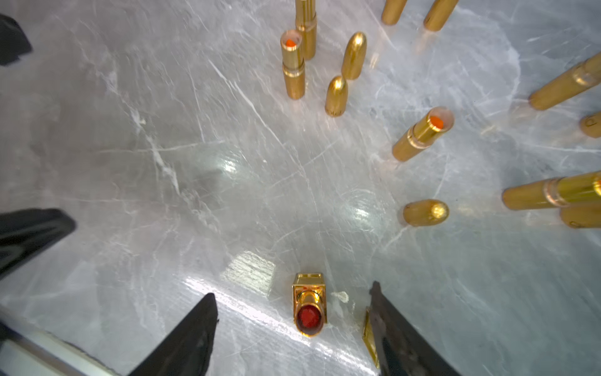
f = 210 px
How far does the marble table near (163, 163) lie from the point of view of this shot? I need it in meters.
0.209 m.
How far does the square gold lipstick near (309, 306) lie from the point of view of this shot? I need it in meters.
0.117 m.
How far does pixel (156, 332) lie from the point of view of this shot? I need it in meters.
0.180 m.
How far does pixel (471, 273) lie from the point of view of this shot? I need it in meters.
0.168 m.
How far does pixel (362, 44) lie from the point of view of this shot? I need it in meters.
0.176 m.
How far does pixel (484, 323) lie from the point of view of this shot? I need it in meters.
0.160 m.
